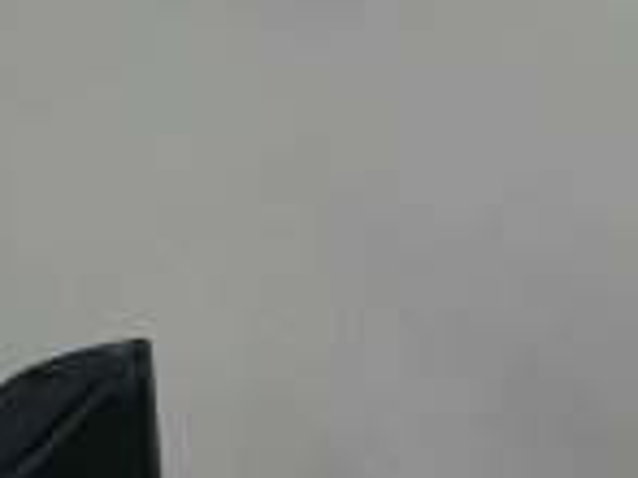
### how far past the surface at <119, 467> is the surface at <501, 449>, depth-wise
Roughly 2.4 in.

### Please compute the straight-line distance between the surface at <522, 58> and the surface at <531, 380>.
They're about 3.4 in apart.

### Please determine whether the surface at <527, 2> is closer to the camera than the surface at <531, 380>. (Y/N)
N

